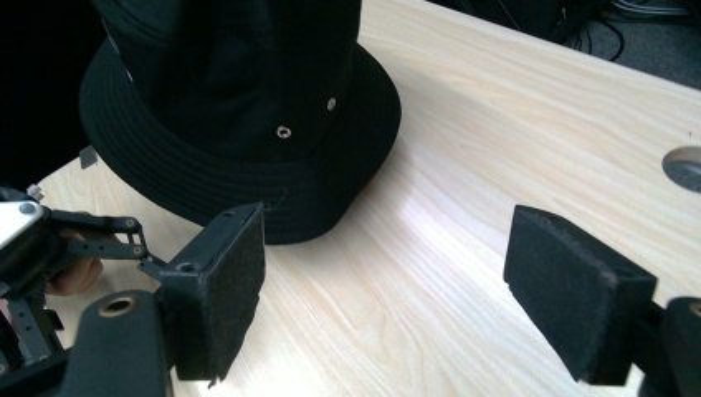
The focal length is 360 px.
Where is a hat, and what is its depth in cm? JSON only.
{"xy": [242, 110], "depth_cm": 22.1}
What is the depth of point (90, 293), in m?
0.362
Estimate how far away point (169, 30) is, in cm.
17.9
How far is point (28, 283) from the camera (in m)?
0.241
